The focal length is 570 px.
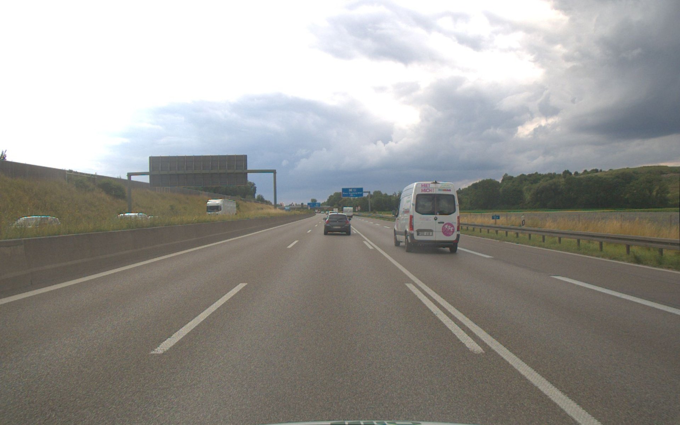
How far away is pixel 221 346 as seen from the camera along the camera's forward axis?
6.50m

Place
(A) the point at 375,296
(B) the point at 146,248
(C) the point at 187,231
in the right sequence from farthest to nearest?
1. (C) the point at 187,231
2. (B) the point at 146,248
3. (A) the point at 375,296

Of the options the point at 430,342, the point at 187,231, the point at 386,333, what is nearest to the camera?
the point at 430,342

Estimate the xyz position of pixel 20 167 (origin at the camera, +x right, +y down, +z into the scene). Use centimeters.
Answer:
(-3998, -491, 7034)

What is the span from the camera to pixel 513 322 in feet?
26.1

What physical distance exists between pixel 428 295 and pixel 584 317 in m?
2.86

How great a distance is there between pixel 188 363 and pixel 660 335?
5774mm

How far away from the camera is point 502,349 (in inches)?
253

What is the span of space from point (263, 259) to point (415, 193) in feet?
21.0

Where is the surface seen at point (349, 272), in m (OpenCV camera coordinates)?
(0.09, 1.53, 14.57)

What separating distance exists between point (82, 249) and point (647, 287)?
13.1 metres

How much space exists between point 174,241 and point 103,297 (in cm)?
1257

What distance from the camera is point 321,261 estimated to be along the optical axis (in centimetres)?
1755

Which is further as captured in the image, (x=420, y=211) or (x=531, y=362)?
(x=420, y=211)

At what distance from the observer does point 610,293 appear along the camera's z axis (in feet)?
36.1

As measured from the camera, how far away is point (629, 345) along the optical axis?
6697 millimetres

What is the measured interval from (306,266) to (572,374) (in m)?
11.1

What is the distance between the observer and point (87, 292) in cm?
1079

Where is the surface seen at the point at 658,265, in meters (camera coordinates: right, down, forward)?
(9.05, 1.54, 16.56)

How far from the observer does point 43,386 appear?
5.03 meters

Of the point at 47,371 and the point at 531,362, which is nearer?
the point at 47,371

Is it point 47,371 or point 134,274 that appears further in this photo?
point 134,274

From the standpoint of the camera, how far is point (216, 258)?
729 inches
